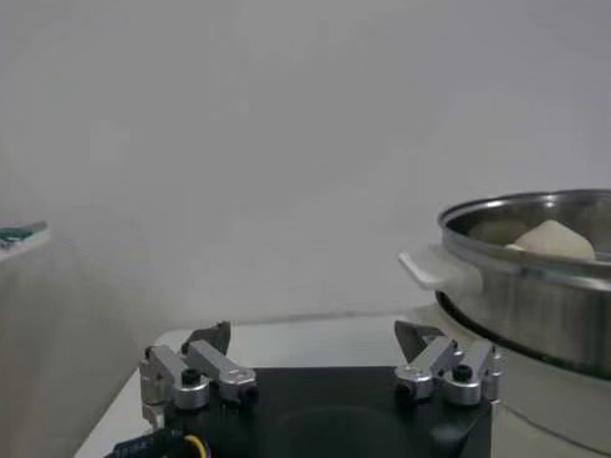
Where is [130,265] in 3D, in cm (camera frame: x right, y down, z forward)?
(-30.1, 6.3, 68.9)

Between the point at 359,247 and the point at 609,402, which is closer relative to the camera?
the point at 609,402

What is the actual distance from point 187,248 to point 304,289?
0.209 m

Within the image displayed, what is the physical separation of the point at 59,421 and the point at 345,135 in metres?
0.750

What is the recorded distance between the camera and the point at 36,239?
54.0 centimetres

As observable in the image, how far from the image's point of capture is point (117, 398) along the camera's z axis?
52.3 cm

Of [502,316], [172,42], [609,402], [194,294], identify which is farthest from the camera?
[194,294]

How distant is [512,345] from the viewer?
11.09 inches

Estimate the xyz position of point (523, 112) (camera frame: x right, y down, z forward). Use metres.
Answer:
(0.332, -0.177, 0.632)

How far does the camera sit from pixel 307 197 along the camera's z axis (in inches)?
26.06

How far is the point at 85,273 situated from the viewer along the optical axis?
2.272 feet

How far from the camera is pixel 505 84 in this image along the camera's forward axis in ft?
2.042

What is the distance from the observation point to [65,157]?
0.650m

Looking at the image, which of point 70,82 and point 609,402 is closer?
point 609,402

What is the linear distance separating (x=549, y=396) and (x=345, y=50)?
1.699 ft

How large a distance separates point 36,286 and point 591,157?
94.7 centimetres

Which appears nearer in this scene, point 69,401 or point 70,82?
point 70,82

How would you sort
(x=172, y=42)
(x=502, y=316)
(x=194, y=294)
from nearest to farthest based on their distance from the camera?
(x=502, y=316)
(x=172, y=42)
(x=194, y=294)

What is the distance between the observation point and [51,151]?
0.648 metres

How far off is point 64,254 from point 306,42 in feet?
1.745

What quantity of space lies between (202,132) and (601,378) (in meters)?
0.574

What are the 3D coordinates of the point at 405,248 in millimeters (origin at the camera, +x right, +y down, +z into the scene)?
(164, 32, 681)

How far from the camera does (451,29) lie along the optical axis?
0.605 meters
